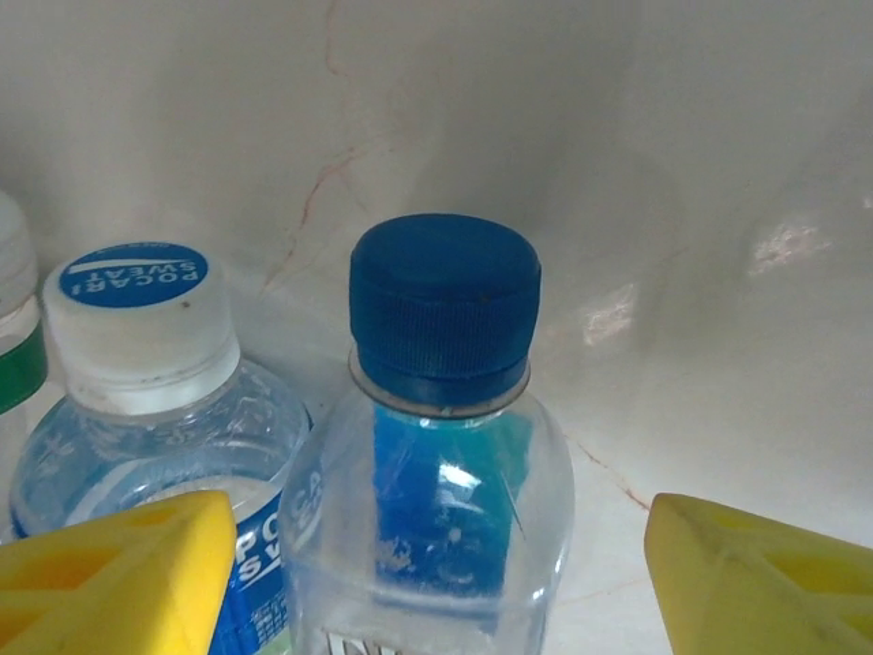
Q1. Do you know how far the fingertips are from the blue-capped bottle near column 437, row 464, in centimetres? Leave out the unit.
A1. 1.0

